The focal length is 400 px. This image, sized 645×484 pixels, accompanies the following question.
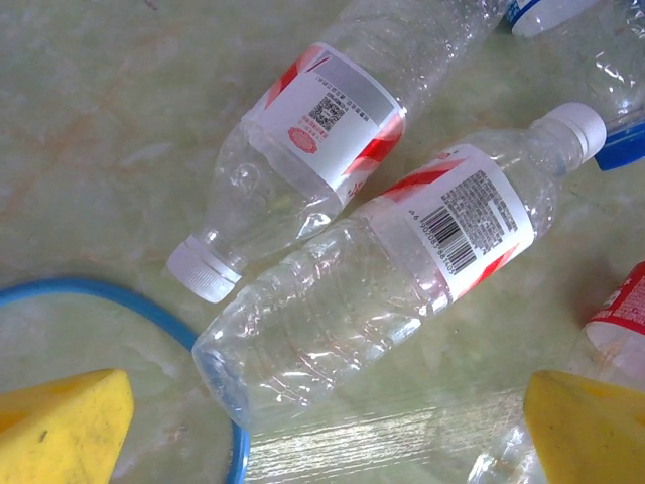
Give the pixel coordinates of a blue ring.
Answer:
[150, 314]

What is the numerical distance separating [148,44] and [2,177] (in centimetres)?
10.9

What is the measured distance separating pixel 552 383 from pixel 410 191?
0.107 meters

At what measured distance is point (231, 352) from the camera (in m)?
0.168

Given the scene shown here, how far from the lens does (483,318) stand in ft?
0.759

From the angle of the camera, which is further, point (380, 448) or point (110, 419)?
point (380, 448)

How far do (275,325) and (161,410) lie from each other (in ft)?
0.319

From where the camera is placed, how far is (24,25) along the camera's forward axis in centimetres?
22.0

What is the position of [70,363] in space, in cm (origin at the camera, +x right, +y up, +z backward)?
(-13.4, -6.5, -20.9)

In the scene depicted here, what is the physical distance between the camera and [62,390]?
0.253 feet

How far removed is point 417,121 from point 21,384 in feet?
0.862

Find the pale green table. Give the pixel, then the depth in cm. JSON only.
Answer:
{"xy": [92, 121], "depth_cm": 22.0}

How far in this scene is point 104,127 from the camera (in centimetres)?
22.0

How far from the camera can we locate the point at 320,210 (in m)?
0.176

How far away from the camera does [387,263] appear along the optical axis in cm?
16.6

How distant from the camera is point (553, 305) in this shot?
0.236 m

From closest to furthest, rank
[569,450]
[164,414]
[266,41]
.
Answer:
[569,450] < [164,414] < [266,41]

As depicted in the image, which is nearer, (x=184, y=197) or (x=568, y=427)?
(x=568, y=427)

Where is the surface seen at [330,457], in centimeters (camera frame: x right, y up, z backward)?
(0.4, -11.9, -21.8)
